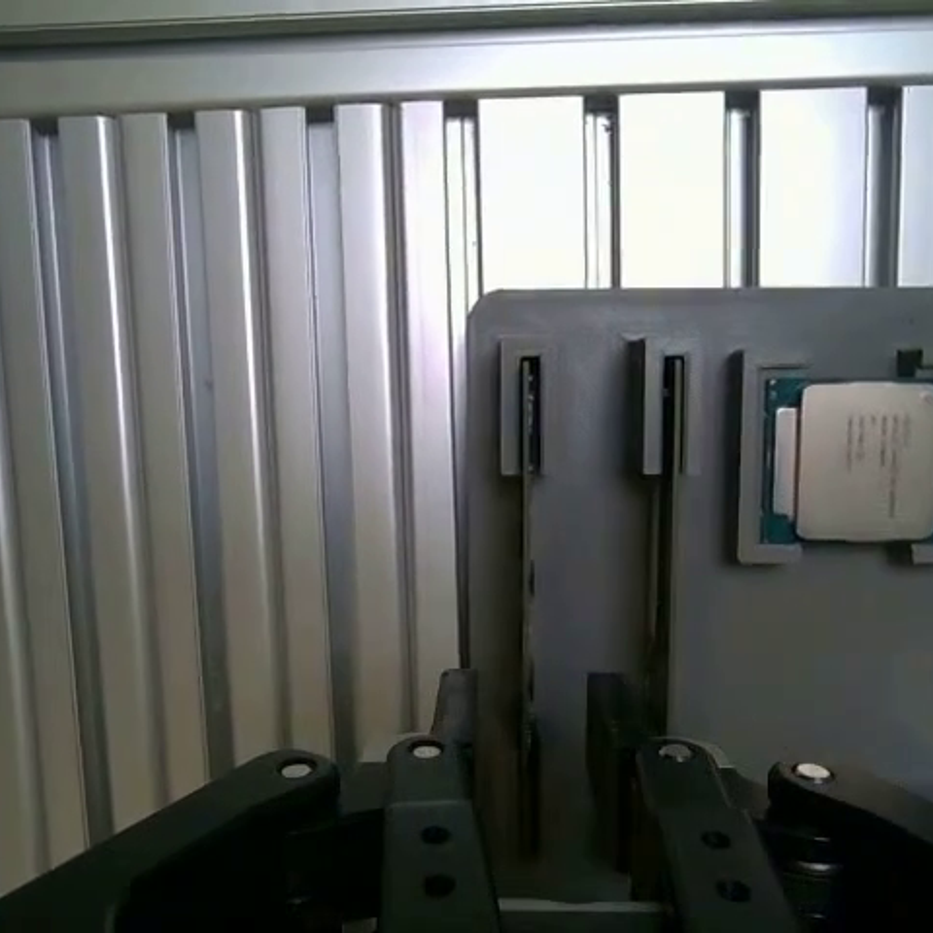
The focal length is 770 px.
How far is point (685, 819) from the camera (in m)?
0.087
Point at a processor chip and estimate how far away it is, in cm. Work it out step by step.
Location: (871, 436)
Opposite edges: (869, 381), (869, 541)
Span in the image = 541 − 381 = 160 px
True span ≈ 4.2 cm
Distance = focal length × true span / span in the image = 770 × 4.2 / 160 = 20.2 cm
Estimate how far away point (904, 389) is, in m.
0.198
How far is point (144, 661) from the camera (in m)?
0.234
